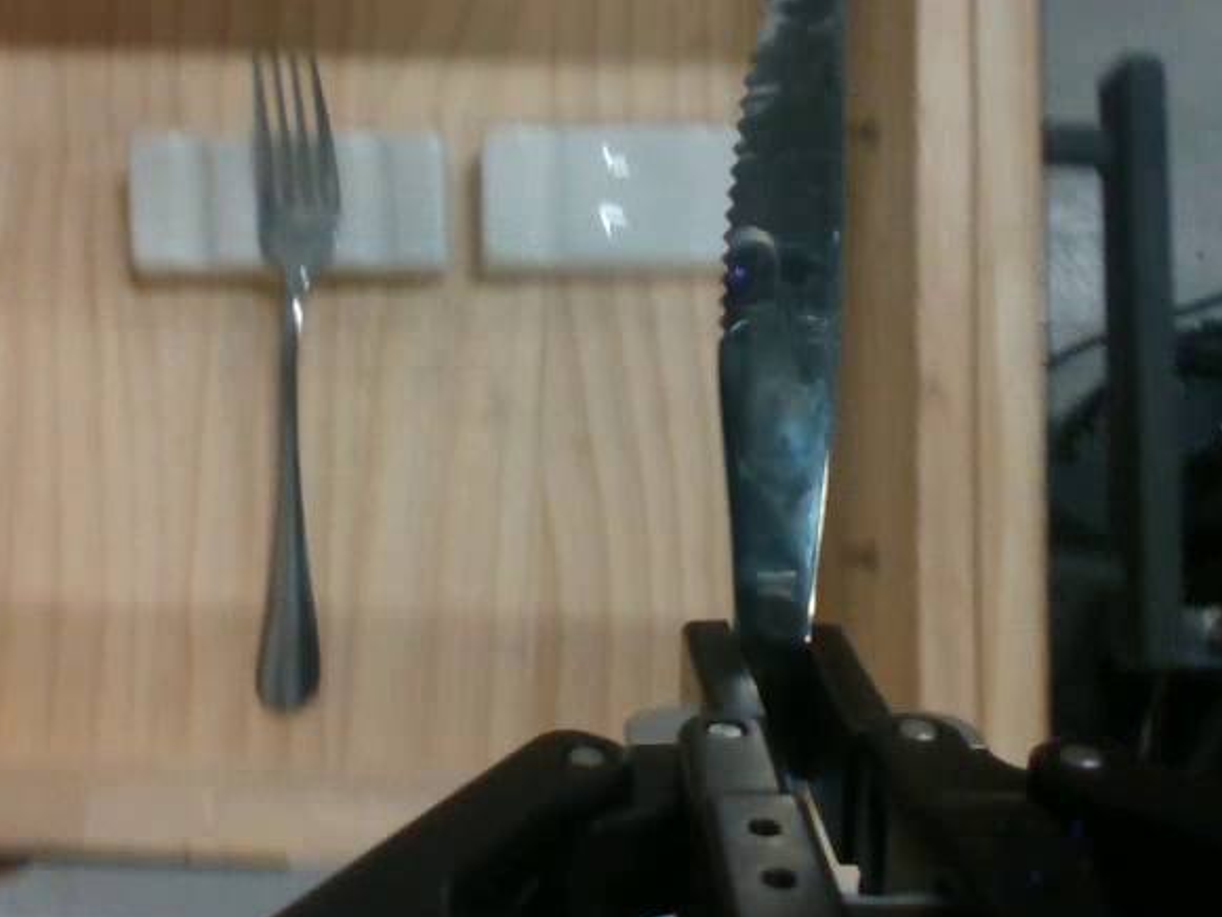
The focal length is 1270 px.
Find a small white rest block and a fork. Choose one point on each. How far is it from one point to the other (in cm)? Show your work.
Small white rest block: at (585, 194), depth: about 42.4 cm
Fork: at (295, 156), depth: about 42.4 cm
Difference in the image plane: about 9.7 cm
Depth difference = 42.4 - 42.4 = 0.0 cm
Distance = sqrt(difference in the image plane^2 + depth difference^2) = sqrt(9.7^2 + 0.0^2) = 9.7 cm
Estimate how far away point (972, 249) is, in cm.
34.1
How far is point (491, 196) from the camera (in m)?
0.42
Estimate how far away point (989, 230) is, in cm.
34.1
